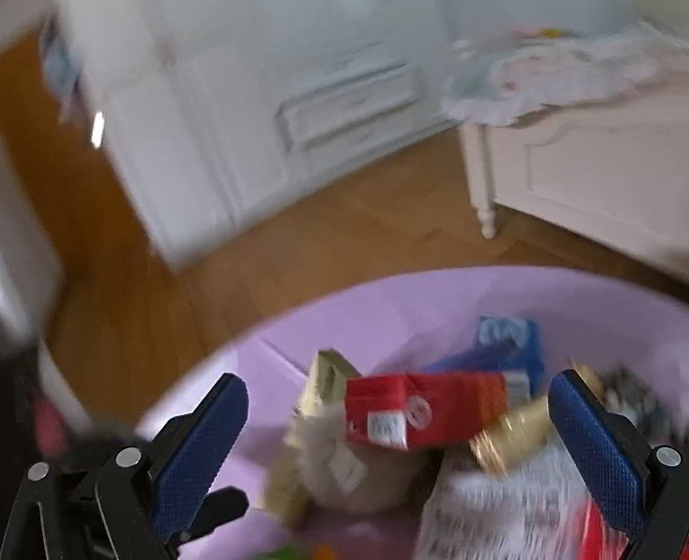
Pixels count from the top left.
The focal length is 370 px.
What is the distance between the camera and the red box near 421,409? No need to be exact.
Answer:
147 mm, roughly.
What distance separates the shiny gold wrapper near 512,433 from the camera? No need to be exact.
Answer:
The depth is 152 mm.
What's the depth of the spot at 647,316 in this frame? No need to be exact.
Answer:
Approximately 222 mm.
If you measured straight from the red box near 421,409 to the shiny gold wrapper near 512,433 with a ruler, what would you get? No need to be exact.
Answer:
~49 mm
Which is farther out, the spot at 229,59 or the spot at 385,58?
Answer:
Probably the spot at 385,58.
Which is nearer in depth, the spot at 216,519 or the spot at 177,317?
Answer:
It looks like the spot at 216,519 is nearer.
Where along the depth axis is the spot at 310,281, counting from the camera? No need to be exact.
Answer:
It's roughly 1431 mm from the lens.
